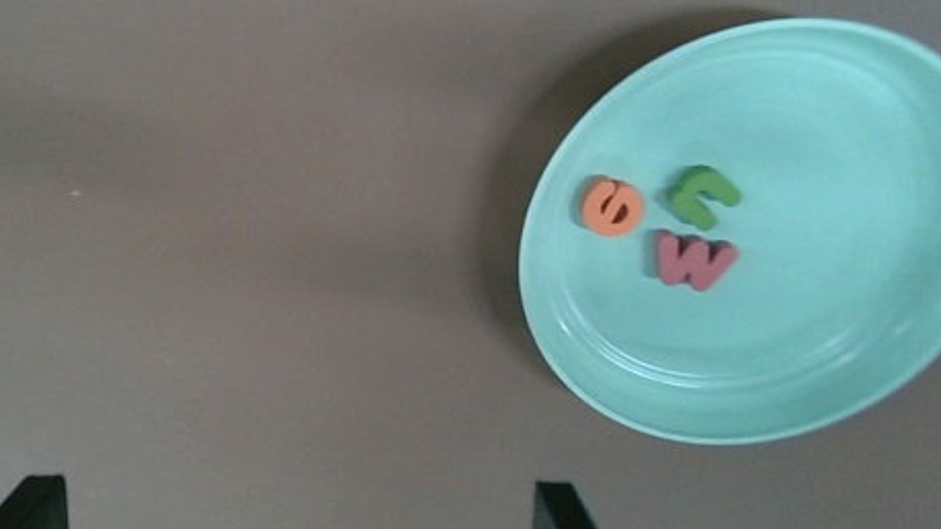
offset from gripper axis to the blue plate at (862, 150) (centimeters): right by 23, up by 6
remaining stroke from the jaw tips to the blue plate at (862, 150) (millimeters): 176
